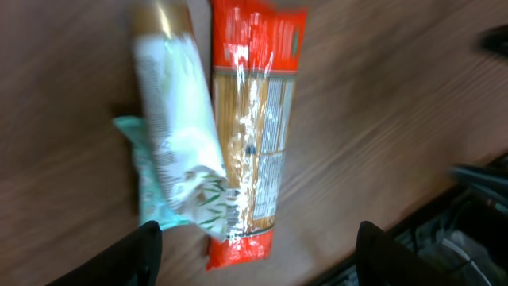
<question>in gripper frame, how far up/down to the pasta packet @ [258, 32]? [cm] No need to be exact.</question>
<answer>up: 6 centimetres</answer>
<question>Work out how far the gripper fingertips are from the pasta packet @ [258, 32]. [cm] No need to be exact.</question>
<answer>18 centimetres</answer>
